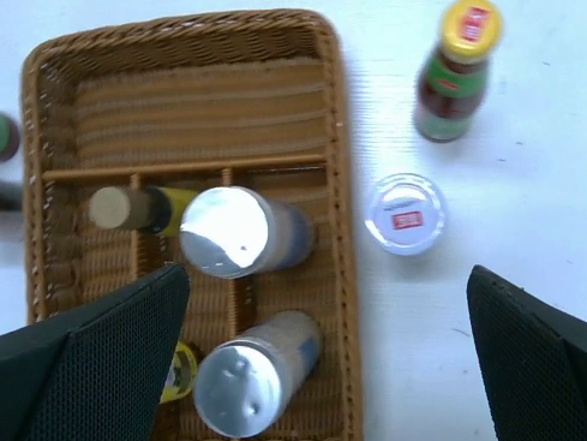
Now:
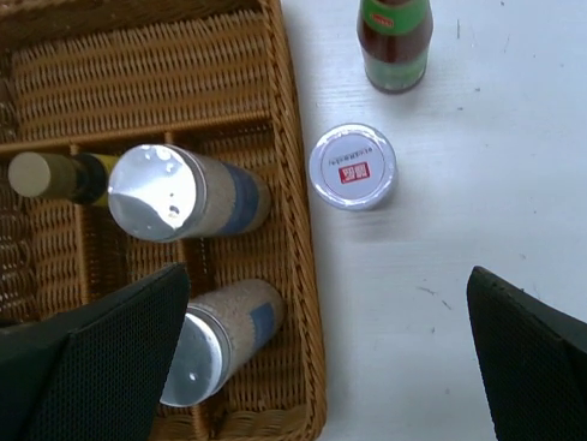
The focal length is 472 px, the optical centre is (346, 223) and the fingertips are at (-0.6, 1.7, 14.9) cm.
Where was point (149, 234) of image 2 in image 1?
[217, 271]
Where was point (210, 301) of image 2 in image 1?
[265, 334]
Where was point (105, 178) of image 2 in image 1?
[171, 212]
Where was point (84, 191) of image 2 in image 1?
[152, 223]
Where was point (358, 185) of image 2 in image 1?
[410, 232]
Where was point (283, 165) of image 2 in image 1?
[336, 206]
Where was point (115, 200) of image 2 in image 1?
[188, 237]
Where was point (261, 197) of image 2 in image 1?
[307, 233]
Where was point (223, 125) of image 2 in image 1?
[279, 164]
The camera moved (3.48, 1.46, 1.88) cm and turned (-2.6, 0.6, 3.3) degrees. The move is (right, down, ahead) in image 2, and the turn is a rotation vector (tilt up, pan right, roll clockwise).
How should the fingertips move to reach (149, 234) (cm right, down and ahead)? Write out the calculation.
Same point in image 1: (217, 271)
Lens distortion: small
Without the rotation = (217, 271) rotated by (2.6, -0.6, -3.3) degrees = (215, 257)
Shift in x = 215 - 149 = 66 px
Pixels from centre = 215 - 346 = -131 px
Depth = (focal length * move right - pixels from centre * move ahead) / shift = (472 * 3.48 - (-131) * 1.88) / 66 = (1642.56 - (-246.28)) / 66 = 1888.84 / 66 = 28.6 cm
Right of the camera = (x - centre x) * depth / focal length = (149 - 346) * 28.6 / 472 = -11.9 cm
Down from the camera = (y - centre y) * depth / focal length = (234 - 223) * 28.6 / 472 = 0.7 cm
From the fingertips = (right, down, depth) - fingertips = (-11.9, 0.7, 28.6) - (-0.6, 1.7, 14.9) = (-11.3, -1.0, 13.7) cm
If I closed now, would that point be between the fingertips? no
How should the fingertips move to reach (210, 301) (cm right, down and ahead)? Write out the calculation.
Same point in image 1: (265, 334)
Lens distortion: small
Without the rotation = (265, 334) rotated by (2.6, -0.6, -3.3) degrees = (267, 316)
Shift in x = 267 - 210 = 57 px
Pixels from centre = 267 - 346 = -79 px
Depth = (focal length * move right - pixels from centre * move ahead) / shift = (472 * 3.48 - (-79) * 1.88) / 57 = (1642.56 - (-148.52)) / 57 = 1791.08 / 57 = 31.4 cm
Right of the camera = (x - centre x) * depth / focal length = (210 - 346) * 31.4 / 472 = -9.0 cm
Down from the camera = (y - centre y) * depth / focal length = (301 - 223) * 31.4 / 472 = 5.2 cm
From the fingertips = (right, down, depth) - fingertips = (-9.0, 5.2, 31.4) - (-0.6, 1.7, 14.9) = (-8.4, 3.5, 16.5) cm
If I closed now, would that point be between the fingertips? no
